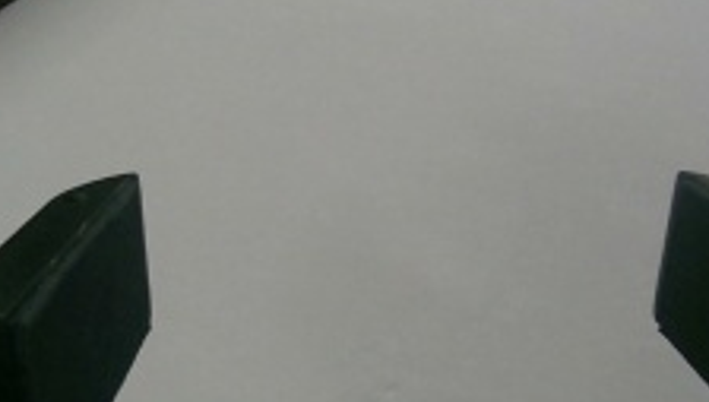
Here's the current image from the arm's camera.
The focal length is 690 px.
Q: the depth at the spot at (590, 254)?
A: Roughly 20.7 cm.
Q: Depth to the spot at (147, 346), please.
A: Roughly 21.7 cm.
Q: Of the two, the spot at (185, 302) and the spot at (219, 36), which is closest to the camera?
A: The spot at (185, 302).
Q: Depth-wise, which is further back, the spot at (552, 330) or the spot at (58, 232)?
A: The spot at (552, 330).
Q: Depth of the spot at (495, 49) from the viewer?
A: Roughly 26.4 cm.
